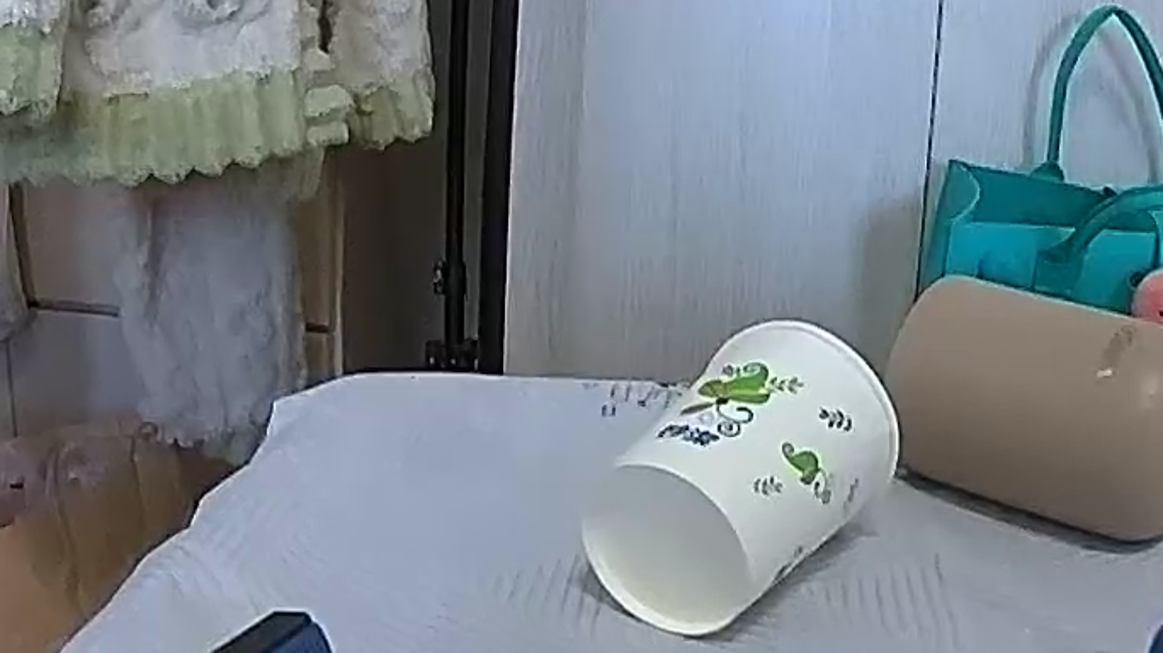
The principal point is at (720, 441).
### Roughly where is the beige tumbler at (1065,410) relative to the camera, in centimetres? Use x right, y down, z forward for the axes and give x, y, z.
(10.7, 2.6, 39.8)

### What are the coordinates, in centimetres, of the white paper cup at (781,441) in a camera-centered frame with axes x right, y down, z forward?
(1.3, 2.9, 33.7)

